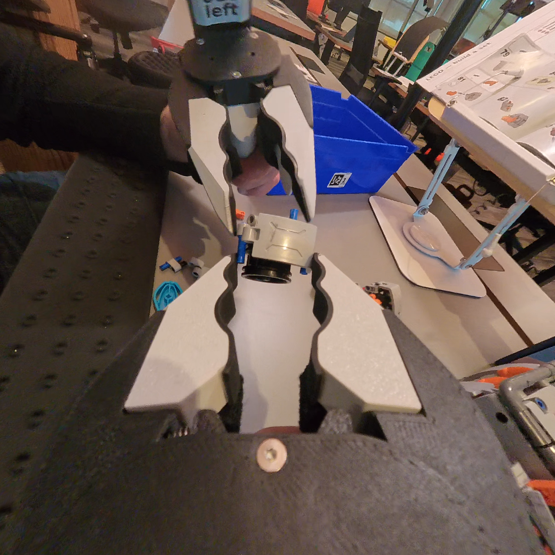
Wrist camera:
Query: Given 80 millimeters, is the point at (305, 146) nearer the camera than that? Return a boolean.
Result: False
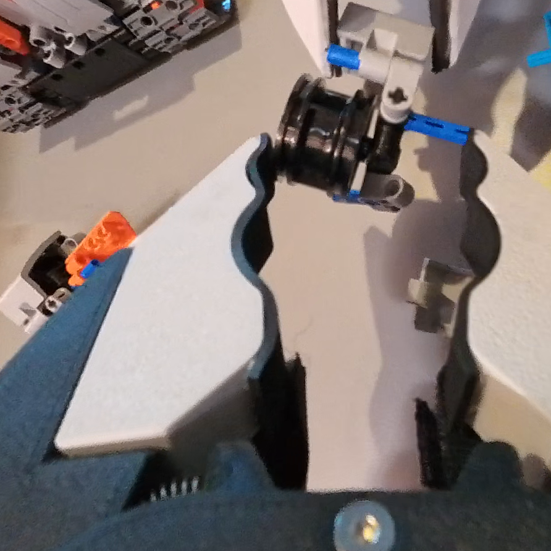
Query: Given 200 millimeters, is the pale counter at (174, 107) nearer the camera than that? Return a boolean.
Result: False
